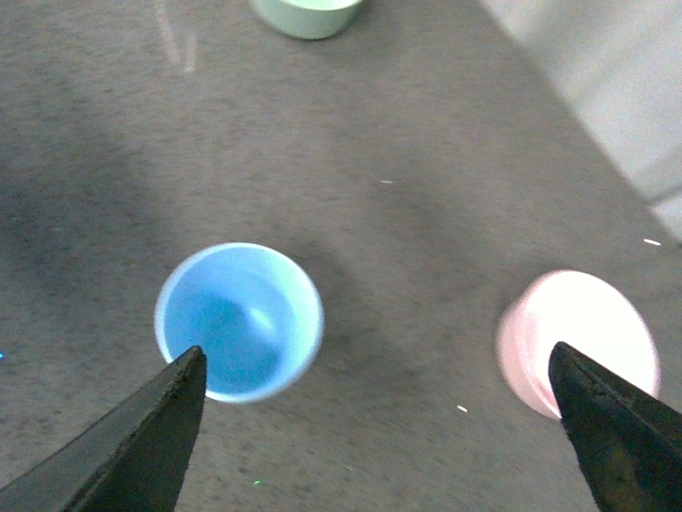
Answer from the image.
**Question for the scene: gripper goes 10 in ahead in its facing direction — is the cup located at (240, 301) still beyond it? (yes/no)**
No.

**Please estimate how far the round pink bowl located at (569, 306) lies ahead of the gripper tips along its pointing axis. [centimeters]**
Approx. 21.9 cm.

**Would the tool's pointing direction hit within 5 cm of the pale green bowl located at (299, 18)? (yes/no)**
No.

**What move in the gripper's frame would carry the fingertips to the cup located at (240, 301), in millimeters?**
Left 72 mm; down 87 mm; forward 144 mm.

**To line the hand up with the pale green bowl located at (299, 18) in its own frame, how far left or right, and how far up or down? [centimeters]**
Left 4.6 cm; up 6.9 cm.

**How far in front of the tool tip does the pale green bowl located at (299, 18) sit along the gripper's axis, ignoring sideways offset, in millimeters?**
Approx. 361 mm.

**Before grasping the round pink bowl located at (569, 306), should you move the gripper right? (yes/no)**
Yes.

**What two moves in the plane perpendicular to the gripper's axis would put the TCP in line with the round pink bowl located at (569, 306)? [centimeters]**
Right 18.8 cm; down 14.6 cm.

